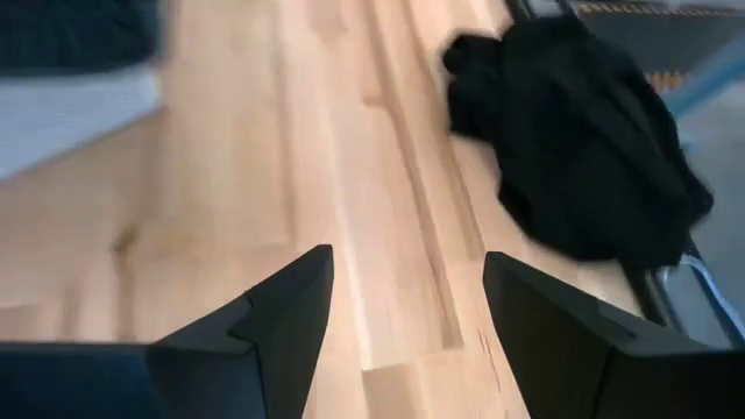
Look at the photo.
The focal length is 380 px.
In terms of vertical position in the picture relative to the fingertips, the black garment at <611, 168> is further up.
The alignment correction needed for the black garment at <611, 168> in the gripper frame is 8.2 inches right and 1.1 inches down.
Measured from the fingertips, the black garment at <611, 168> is 12.5 inches away.
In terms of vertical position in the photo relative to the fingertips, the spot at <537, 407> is further down.
